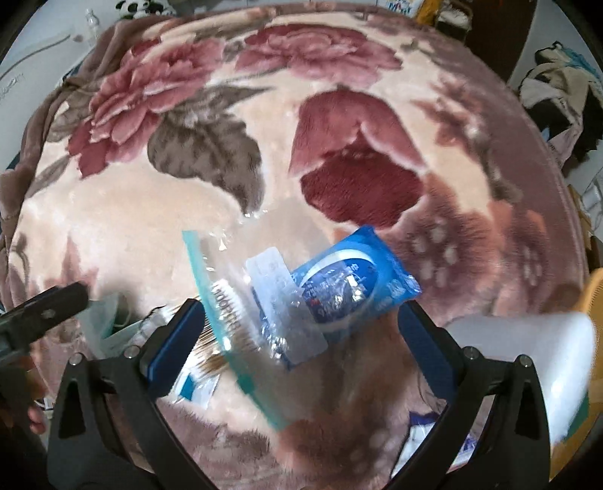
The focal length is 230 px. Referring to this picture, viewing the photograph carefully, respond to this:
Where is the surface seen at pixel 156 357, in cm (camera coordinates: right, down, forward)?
(-5.1, 4.2, 6.4)

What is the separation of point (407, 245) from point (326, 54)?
458mm

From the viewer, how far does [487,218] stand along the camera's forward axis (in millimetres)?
206

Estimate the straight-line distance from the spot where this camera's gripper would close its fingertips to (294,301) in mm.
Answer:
41

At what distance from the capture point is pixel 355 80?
13.25 inches

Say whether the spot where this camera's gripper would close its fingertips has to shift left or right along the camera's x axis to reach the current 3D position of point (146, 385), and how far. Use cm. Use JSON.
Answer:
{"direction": "left", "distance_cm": 5.1}

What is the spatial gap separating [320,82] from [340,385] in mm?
427

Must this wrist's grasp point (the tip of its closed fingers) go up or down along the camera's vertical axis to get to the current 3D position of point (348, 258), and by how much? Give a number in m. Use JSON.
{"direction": "up", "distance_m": 0.023}

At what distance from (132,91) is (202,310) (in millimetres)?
730

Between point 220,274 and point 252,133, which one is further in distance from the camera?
point 252,133

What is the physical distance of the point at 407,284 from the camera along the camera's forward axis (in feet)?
0.561

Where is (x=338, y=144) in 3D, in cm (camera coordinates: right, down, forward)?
(5.1, -12.0, 26.9)

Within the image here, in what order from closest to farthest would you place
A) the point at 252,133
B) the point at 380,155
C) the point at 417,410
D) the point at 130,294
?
the point at 417,410
the point at 130,294
the point at 380,155
the point at 252,133

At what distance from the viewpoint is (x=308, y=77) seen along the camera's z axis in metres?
0.345

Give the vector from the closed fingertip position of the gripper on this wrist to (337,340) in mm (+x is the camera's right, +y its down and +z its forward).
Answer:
(28, 37, 28)

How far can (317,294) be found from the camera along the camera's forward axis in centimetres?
17.0

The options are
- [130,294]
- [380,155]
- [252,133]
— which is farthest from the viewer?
[252,133]

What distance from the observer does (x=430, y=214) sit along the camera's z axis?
0.705 ft

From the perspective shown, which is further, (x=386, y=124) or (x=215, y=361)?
(x=386, y=124)

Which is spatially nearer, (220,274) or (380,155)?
(220,274)

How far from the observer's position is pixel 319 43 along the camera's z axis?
41.0cm

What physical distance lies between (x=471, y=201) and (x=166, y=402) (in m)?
0.407

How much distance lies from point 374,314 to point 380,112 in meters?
0.286

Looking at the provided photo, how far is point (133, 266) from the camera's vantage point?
221 millimetres

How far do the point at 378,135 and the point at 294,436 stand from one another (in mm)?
349

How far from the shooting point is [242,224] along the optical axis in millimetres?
233

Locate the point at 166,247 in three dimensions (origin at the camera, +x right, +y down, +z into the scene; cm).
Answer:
(-14.2, 0.7, 22.5)
